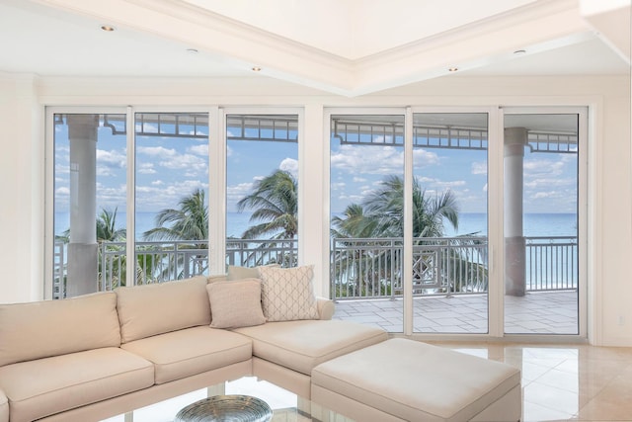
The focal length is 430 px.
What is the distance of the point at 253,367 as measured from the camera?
3.10 m

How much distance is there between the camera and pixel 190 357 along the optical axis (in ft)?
9.21

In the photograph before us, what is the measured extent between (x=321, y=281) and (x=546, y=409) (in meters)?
2.29

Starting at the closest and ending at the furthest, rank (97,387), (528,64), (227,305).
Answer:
(97,387) < (227,305) < (528,64)

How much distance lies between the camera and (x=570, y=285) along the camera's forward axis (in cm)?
452

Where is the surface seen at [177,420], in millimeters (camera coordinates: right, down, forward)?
(-665, 1003, 2051)

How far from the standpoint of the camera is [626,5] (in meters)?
1.25

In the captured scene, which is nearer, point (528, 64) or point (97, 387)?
point (97, 387)

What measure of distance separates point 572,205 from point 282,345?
3.43 metres

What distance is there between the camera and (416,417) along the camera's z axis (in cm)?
214

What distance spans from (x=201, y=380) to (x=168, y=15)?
2.45 m

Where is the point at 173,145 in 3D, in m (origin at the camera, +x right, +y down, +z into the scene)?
(-1.54, -0.70, 4.62)

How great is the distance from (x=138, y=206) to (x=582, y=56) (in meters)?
4.51

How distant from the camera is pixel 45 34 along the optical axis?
3426 millimetres

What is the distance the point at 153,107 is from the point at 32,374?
2961 millimetres

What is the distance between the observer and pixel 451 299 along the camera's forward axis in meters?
4.61

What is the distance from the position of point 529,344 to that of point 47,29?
205 inches

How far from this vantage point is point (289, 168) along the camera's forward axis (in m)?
4.62

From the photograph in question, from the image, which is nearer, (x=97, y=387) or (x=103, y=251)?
(x=97, y=387)

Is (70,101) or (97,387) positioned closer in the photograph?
(97,387)

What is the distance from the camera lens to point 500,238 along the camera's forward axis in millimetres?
4465

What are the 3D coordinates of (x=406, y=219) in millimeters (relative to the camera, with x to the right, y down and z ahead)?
(959, 94, 4543)

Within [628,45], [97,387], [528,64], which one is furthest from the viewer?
[528,64]
